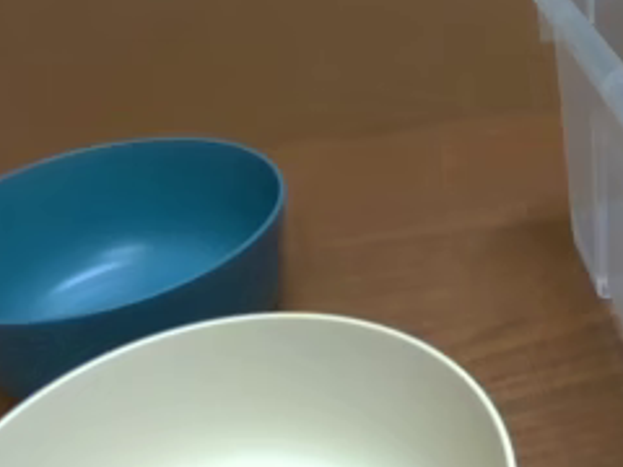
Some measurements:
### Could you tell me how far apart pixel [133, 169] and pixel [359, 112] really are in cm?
18.8

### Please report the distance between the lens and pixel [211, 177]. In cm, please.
46.1

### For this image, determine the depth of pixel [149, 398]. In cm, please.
30.8

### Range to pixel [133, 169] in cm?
47.7

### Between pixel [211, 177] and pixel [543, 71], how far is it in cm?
26.2

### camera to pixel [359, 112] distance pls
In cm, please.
60.3

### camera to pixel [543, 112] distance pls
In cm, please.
59.3

